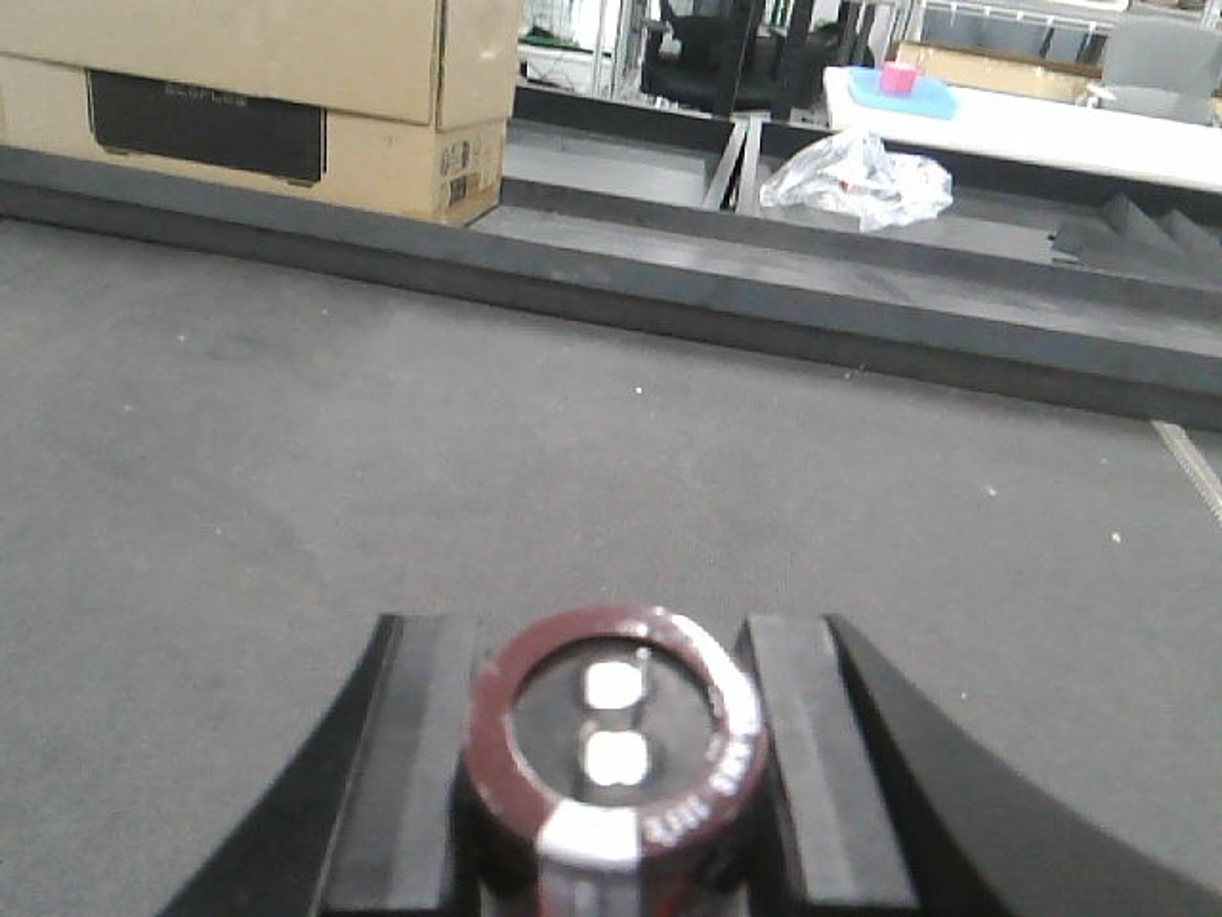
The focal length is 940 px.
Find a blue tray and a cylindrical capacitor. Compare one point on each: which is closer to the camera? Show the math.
Blue tray: pixel (930, 100), depth: about 214.9 cm
Cylindrical capacitor: pixel (617, 749), depth: about 8.8 cm
Depths: 8.8 < 214.9
Answer: cylindrical capacitor
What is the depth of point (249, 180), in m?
0.94
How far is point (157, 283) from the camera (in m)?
0.91
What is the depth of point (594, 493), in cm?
71.2
